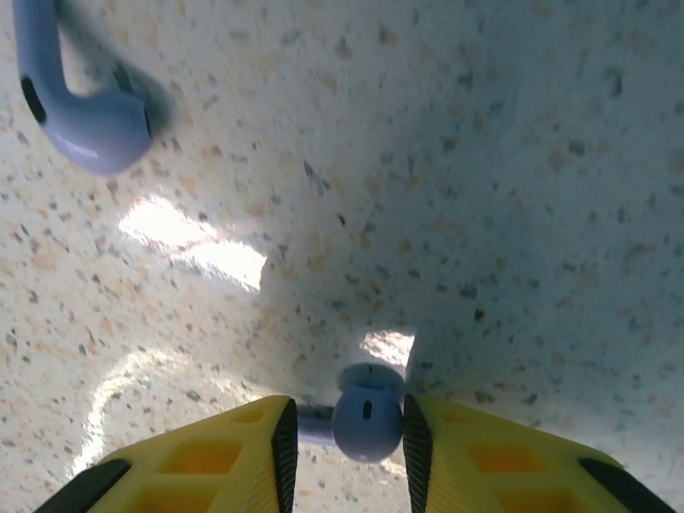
Is the spot at [53, 464] at less than 7cm from the camera? (yes/no)
no
How far off is the spot at [128, 367] from the spot at [579, 328]? Reply in plain English.
Measured point to point, the spot at [579, 328] and the spot at [128, 367] are 11cm apart.
Which is nearer to the camera, would you say: the spot at [128, 367] or the spot at [298, 49]? Reply in plain English.
Between the spot at [128, 367] and the spot at [298, 49], the one more in the foreground is the spot at [298, 49].
Please report the distance between the lens and the spot at [336, 238]. Reply in plain English.
The spot at [336, 238] has a depth from the camera of 8cm.
